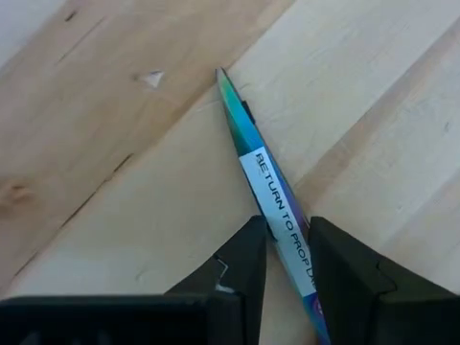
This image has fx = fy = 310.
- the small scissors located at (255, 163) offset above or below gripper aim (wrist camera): Up: 2.7 centimeters.
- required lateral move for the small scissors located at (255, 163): Left.
